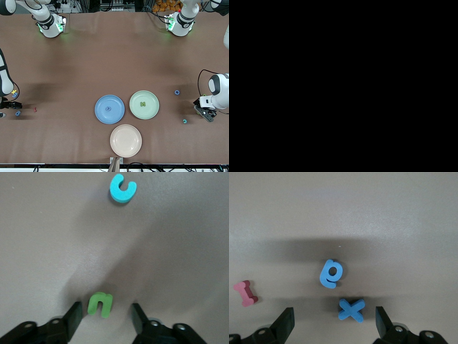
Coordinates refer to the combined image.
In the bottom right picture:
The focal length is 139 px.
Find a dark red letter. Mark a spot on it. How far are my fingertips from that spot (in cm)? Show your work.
Where the fingertips would meet: pixel (335, 308), depth ≈ 16.4 cm
Dark red letter: pixel (245, 293), depth ≈ 17.4 cm
Forward = object depth - fingertip depth = 17.4 - 16.4 = 1.0 cm
Right of the fingertips ≈ -11.4 cm
Down from the fingertips ≈ -1.5 cm
Total distance = √(forward² + right² + down²) = √(1.0² + (-11.4)² + (-1.5)²) = 11.5 cm
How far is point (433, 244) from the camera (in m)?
0.16
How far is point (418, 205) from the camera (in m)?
0.16
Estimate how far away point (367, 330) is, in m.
0.18
